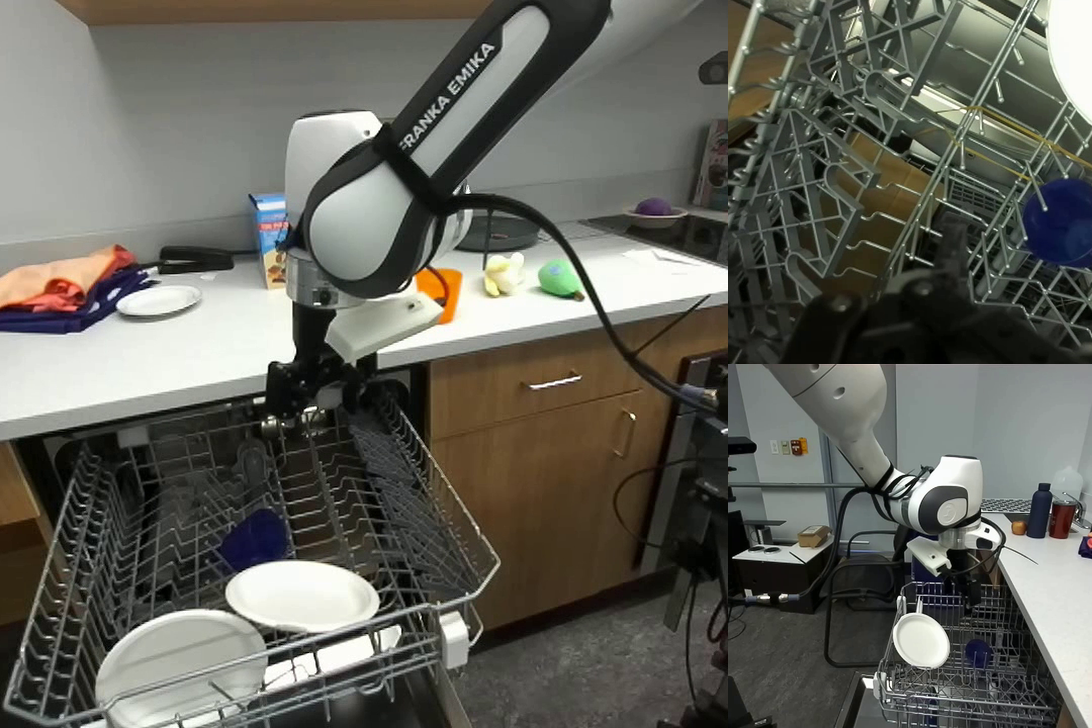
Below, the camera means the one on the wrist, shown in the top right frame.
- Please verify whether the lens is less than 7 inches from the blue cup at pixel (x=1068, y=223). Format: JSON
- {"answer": false}
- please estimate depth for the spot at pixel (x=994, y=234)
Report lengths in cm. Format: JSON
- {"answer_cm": 48.3}
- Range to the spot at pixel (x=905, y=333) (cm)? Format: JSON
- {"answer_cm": 11.4}
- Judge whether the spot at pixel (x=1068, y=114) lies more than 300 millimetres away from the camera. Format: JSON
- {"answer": true}
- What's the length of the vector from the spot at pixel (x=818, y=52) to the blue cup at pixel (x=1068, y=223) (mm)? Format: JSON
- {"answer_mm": 238}
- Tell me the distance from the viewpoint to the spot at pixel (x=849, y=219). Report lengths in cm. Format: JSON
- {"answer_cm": 31.5}
